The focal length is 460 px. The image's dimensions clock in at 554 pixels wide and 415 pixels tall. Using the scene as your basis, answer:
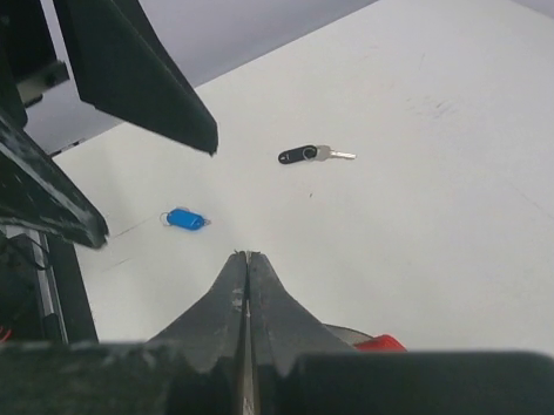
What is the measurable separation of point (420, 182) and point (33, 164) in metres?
0.443

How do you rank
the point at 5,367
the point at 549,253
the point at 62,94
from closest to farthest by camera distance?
the point at 5,367
the point at 549,253
the point at 62,94

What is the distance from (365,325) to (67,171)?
0.462 m

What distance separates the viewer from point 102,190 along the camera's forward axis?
0.593m

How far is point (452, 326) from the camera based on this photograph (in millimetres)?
400

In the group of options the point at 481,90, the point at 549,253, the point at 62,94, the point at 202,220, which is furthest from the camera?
the point at 62,94

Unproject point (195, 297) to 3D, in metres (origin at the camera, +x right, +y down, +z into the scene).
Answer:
(-0.084, 0.092, 0.463)

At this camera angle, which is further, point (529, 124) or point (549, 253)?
point (529, 124)

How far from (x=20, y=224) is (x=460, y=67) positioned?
1.978 ft

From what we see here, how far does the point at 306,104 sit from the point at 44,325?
1.377 feet

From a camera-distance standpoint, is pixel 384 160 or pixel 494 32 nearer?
pixel 384 160

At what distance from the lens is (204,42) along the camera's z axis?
75.0 centimetres

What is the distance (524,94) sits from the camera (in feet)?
1.841

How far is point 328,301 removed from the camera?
43.5 centimetres

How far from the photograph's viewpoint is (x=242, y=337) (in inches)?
3.27

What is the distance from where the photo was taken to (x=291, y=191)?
53.1 centimetres

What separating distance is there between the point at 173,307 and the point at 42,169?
357 mm

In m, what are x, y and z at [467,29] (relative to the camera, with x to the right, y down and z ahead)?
(0.270, -0.252, 0.662)

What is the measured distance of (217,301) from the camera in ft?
0.330

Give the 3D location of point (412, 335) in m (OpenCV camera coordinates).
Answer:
(0.117, 0.111, 0.401)

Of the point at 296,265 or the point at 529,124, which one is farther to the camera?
the point at 529,124

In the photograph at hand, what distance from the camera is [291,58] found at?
2.307 ft

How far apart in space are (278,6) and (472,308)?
586 mm
